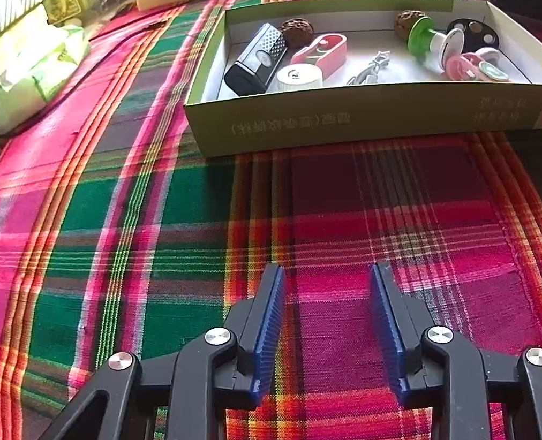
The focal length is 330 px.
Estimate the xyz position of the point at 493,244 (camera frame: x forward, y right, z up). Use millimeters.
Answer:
(121, 97, -13)

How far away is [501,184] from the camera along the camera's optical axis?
5.39 inches

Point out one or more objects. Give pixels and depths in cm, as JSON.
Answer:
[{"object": "desk", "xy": [112, 200], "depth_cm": 17.7}, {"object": "shallow box", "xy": [380, 114], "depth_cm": 15.0}]

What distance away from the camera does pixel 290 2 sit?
0.737ft

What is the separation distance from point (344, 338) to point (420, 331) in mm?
42

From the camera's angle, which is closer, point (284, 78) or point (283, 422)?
point (283, 422)

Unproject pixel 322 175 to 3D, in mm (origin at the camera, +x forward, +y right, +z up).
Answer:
(160, 25, 22)

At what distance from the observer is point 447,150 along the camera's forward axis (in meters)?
0.156

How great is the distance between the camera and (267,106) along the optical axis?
14.8 cm

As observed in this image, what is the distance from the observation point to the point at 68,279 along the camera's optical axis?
15.1 centimetres

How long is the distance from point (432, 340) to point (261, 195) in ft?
0.351

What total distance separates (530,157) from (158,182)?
213 mm

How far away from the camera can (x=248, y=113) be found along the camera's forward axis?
151 millimetres

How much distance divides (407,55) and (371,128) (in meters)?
0.105

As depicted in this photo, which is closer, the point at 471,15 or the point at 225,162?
the point at 225,162

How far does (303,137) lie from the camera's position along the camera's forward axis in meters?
0.164

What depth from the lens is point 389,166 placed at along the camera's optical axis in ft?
0.512

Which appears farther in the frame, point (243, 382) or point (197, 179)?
point (197, 179)
